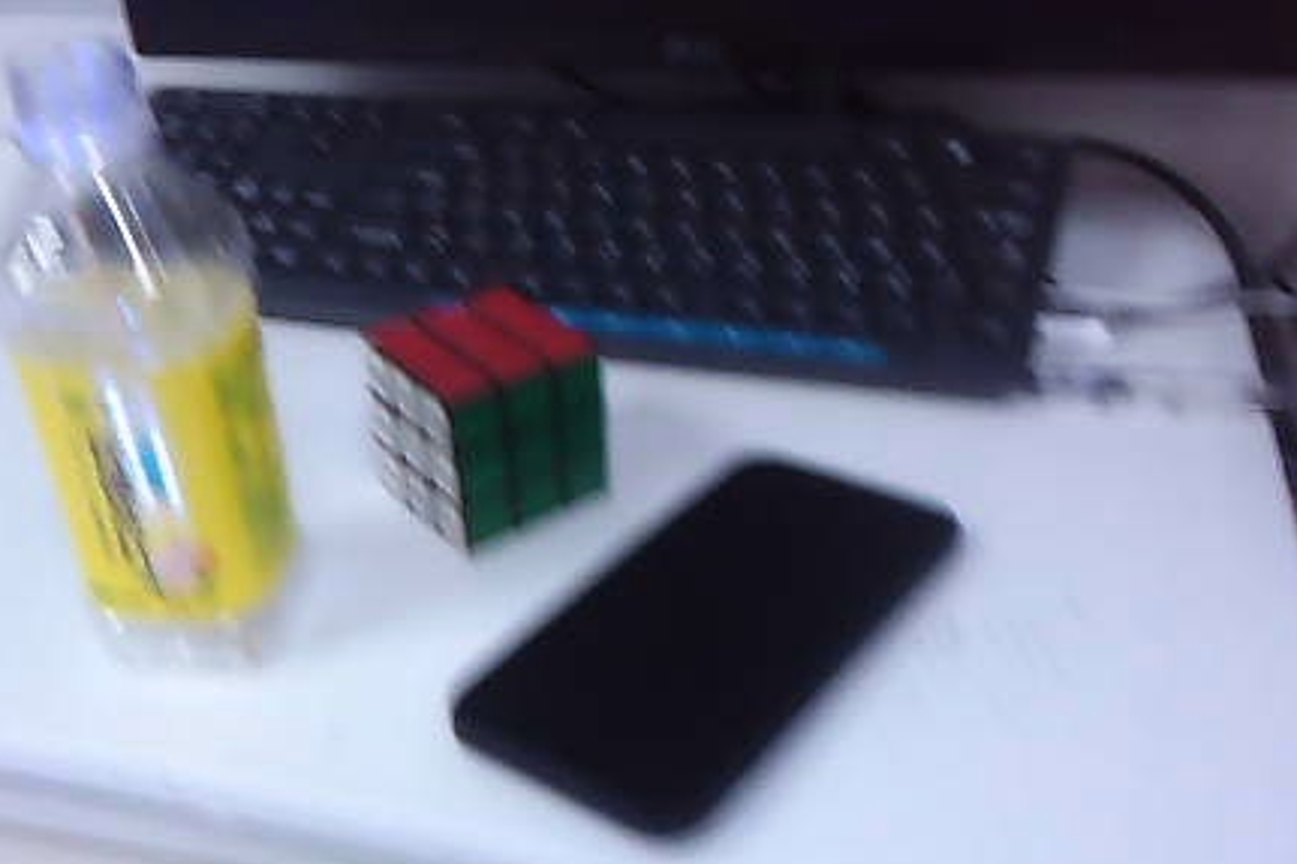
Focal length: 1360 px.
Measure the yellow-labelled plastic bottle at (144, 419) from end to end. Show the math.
Real size ≈ 17.3 cm
Endpoints: (84, 45), (183, 660)
Apparent size = √((183 - 84)² + (660 - 45)²) = 623 px
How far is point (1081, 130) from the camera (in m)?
0.628
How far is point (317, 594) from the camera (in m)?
0.432
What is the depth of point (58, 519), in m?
0.477
